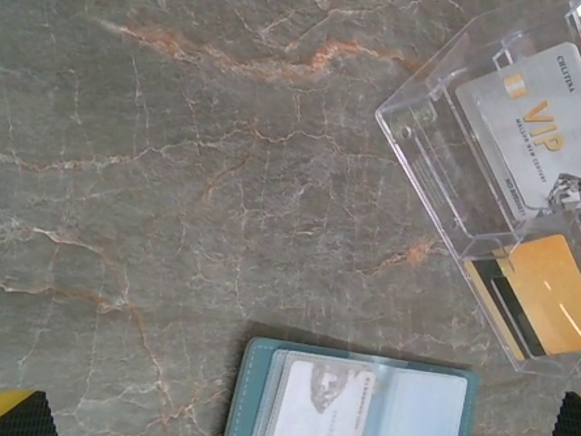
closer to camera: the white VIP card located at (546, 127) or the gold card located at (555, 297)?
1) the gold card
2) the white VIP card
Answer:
2
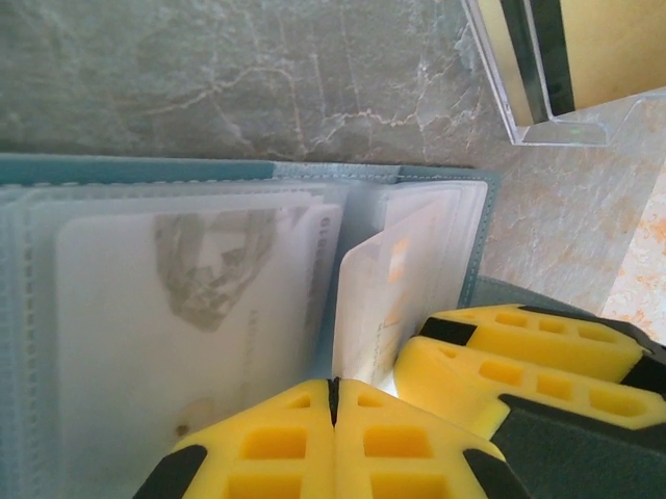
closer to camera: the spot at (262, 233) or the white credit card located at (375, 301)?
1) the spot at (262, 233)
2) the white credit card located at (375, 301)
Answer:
1
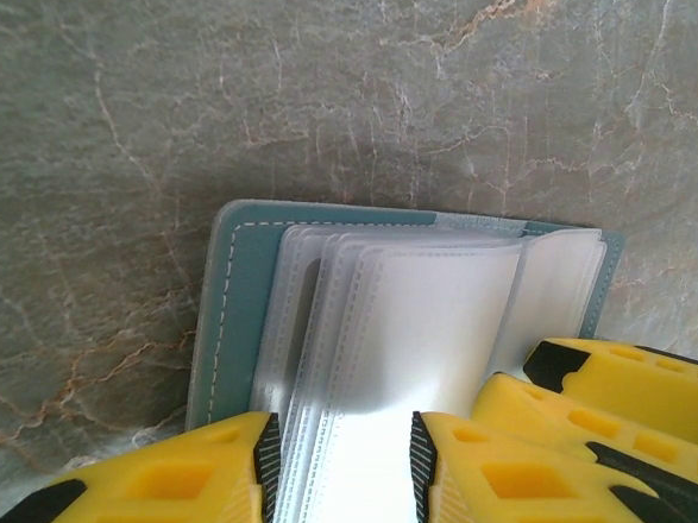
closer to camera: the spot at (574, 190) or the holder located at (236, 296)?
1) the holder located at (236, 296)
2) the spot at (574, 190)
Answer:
1
